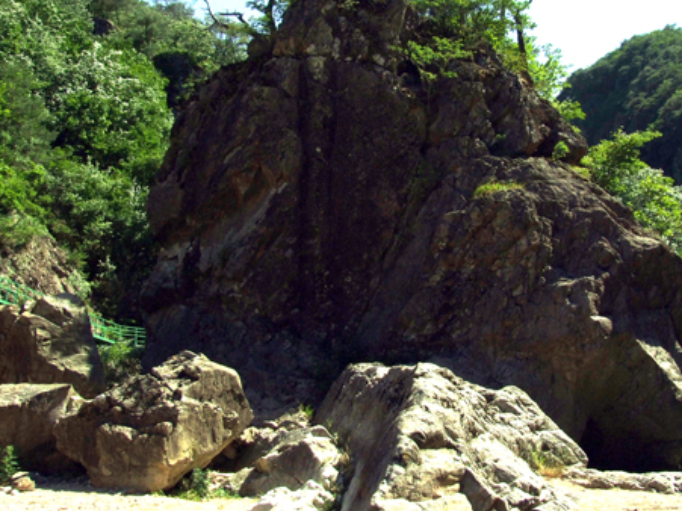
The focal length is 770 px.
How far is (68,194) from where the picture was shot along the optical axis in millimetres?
30554

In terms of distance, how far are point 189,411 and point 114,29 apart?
5001cm

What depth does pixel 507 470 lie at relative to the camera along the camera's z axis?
10.8 meters

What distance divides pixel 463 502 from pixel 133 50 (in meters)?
47.2

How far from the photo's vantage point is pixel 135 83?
4134 cm

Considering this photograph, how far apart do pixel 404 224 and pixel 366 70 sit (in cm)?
479

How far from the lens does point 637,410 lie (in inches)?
677

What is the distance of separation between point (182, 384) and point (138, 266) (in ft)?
51.1

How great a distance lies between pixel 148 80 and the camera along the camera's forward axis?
4553cm

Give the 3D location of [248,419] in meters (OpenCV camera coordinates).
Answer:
(-1.69, 3.03, 14.65)

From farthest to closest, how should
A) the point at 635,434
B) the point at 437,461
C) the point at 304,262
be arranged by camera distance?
1. the point at 304,262
2. the point at 635,434
3. the point at 437,461

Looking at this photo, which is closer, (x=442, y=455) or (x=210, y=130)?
(x=442, y=455)

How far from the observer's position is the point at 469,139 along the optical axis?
68.2ft

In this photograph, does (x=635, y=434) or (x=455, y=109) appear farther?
(x=455, y=109)

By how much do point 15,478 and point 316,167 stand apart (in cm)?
1114

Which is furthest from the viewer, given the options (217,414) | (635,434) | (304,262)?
(304,262)

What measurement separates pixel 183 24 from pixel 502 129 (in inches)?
1724

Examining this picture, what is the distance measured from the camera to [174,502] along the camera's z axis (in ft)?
39.5

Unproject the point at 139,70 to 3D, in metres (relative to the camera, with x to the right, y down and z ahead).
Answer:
(-11.74, -10.90, 45.92)

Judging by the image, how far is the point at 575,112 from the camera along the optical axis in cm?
2736

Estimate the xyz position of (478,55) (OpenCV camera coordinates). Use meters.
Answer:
(4.18, -6.10, 22.95)

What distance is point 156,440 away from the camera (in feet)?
41.8
